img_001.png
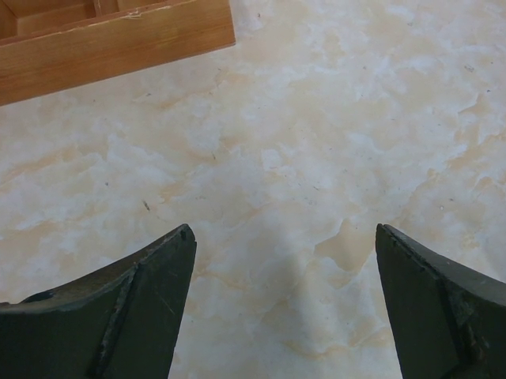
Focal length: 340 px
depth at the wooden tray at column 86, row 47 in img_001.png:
25.1 centimetres.
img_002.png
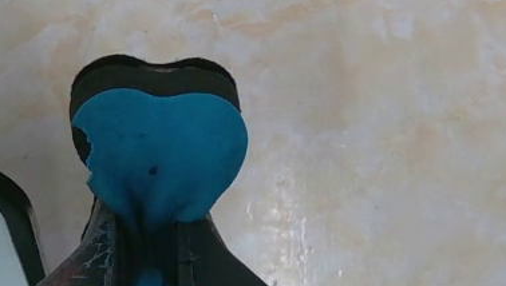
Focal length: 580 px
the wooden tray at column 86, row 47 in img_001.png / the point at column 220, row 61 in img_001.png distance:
9.5 centimetres.
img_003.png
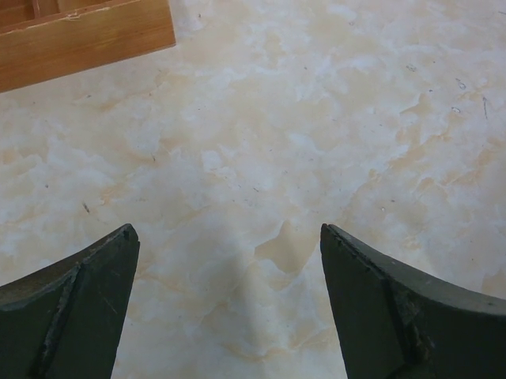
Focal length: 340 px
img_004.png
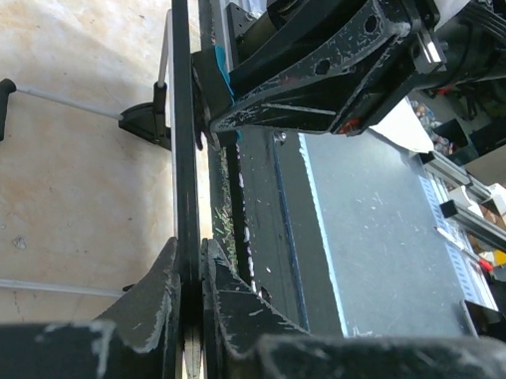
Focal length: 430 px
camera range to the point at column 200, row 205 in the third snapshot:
22.4 centimetres.
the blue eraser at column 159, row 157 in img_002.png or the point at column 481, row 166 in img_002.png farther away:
The point at column 481, row 166 in img_002.png.
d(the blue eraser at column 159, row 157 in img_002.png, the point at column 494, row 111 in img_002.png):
26.9 centimetres.
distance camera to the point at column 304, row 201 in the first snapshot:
22.5 centimetres.
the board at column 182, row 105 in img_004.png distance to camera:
13.1 centimetres.
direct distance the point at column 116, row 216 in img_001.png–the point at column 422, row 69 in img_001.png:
25.1 centimetres.
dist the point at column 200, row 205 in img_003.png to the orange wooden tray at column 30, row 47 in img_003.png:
16.4 centimetres.
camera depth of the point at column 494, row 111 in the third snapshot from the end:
34.1 centimetres.
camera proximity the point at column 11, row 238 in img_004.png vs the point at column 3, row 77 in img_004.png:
The point at column 11, row 238 in img_004.png.
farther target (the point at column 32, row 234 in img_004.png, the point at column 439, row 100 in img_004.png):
The point at column 439, row 100 in img_004.png.
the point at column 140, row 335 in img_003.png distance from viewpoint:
19.2 centimetres.
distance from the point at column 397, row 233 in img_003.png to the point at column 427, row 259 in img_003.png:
2.2 centimetres.
